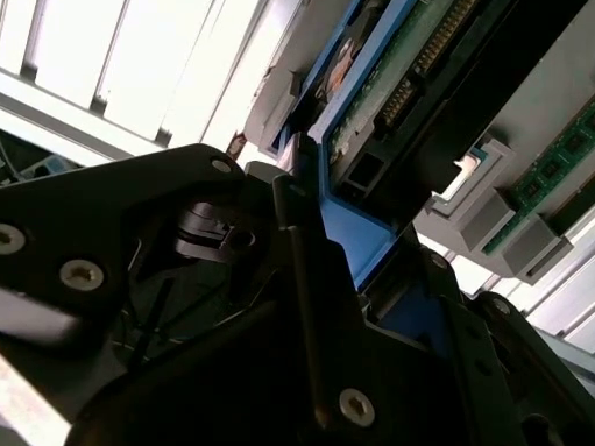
**Question:** Which of the point at (582, 254) and the point at (409, 133) is the camera farther from? Tell me briefly.
**Answer:** Looks like the point at (582, 254).

**Question:** What's the camera's distance to the point at (487, 309), in centimetres? Tell me briefly.
**Answer:** Close to 11.9 cm.

**Question:** Depth of the point at (61, 262) from the viewer, in centimetres? Tell me briefly.
**Answer:** Close to 7.0 cm.

**Question:** Camera distance of the point at (539, 108), in centimetres? Tell me briefly.
**Answer:** Looks like 24.8 cm.

**Question:** From this vantage point, how far off is the point at (384, 313), in centimetres? Tell me briefly.
**Answer:** 12.6 cm.

**Question:** How far do you reckon the point at (266, 124) is from the point at (384, 313), in centimetres? Tell me briefly.
**Answer:** roughly 15.7 cm

**Question:** Please give distance of the point at (409, 133) from the point at (61, 262). Report lengths in centimetres. Tell me briefly.
**Answer:** roughly 8.2 cm

